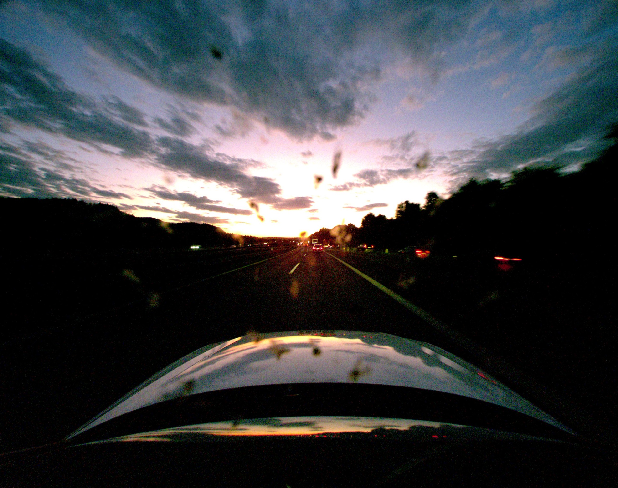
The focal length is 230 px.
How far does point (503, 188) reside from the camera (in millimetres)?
33908

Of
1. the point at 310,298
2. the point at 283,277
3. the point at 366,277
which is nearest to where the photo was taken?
the point at 310,298

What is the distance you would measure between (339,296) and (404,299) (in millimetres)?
1732

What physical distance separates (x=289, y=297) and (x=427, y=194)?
4423cm

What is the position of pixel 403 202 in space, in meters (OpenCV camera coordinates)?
(20.45, -9.02, 52.34)

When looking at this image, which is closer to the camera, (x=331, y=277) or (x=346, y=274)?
(x=331, y=277)

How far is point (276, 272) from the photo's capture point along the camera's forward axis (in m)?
12.6

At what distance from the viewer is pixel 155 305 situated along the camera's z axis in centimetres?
604

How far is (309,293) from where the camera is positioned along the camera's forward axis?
7.19 m

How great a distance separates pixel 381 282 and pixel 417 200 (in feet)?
150

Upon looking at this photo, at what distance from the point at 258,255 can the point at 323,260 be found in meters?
8.49

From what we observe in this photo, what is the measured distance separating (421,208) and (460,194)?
10.7 m

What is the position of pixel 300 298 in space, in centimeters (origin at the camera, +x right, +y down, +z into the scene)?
(-35, 154, 650)

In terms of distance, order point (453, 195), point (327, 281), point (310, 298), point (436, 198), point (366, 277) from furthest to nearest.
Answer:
point (436, 198)
point (453, 195)
point (366, 277)
point (327, 281)
point (310, 298)

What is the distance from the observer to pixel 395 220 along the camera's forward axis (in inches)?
2055

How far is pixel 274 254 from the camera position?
33535 millimetres

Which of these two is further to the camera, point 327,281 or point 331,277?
point 331,277

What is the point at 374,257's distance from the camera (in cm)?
2350

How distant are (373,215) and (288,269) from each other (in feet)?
197

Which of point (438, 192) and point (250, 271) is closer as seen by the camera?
point (250, 271)

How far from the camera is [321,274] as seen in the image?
38.5 ft

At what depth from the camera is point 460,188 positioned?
119ft

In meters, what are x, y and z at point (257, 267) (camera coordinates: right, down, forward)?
(-3.74, 1.68, 15.57)
